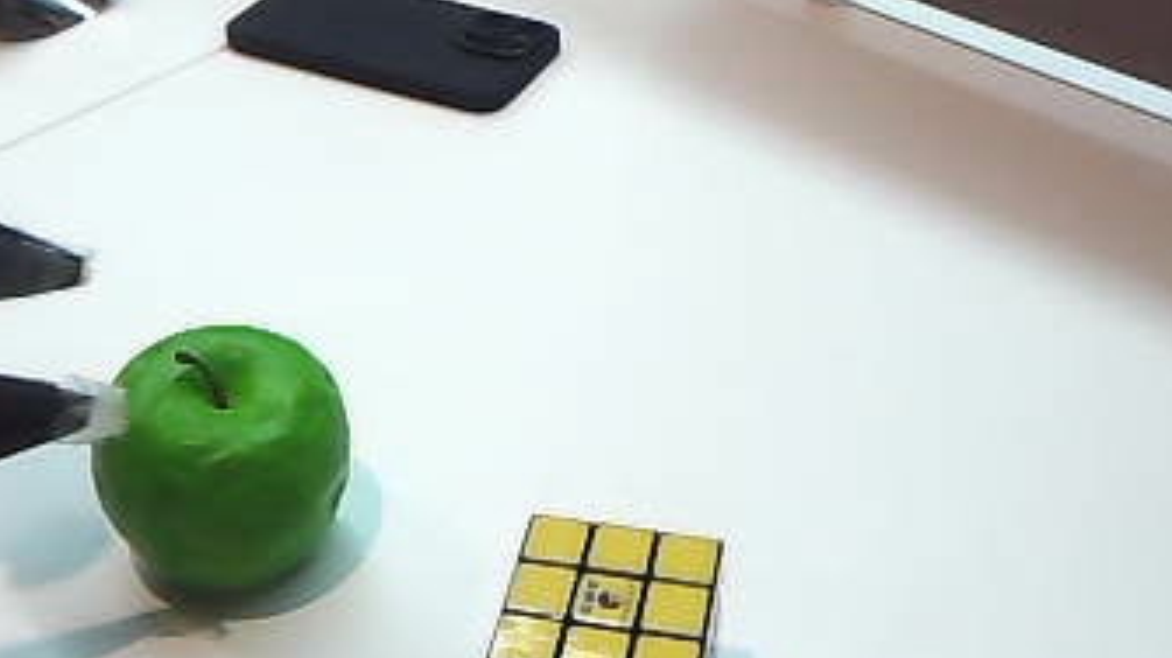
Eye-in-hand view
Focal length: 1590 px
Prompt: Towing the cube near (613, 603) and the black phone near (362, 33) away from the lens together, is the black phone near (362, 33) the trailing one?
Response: No.

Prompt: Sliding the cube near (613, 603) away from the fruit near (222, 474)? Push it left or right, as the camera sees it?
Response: Right.

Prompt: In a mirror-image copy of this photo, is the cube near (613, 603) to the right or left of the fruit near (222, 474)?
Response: Left.

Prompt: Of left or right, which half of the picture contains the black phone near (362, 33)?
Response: Left.

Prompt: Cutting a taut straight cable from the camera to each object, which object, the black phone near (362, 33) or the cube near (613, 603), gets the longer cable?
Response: The black phone.

